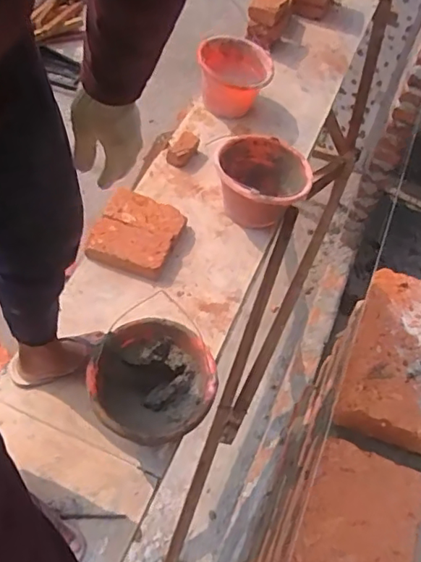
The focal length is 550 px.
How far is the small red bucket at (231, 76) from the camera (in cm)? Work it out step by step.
Endpoints: (232, 35), (232, 118)
Actual size ≈ 26.1 cm
Apparent size = 118 - 35 = 83 px
Depth = focal length · actual size / apparent size = 550 · 26.1 / 83 = 173.0 cm
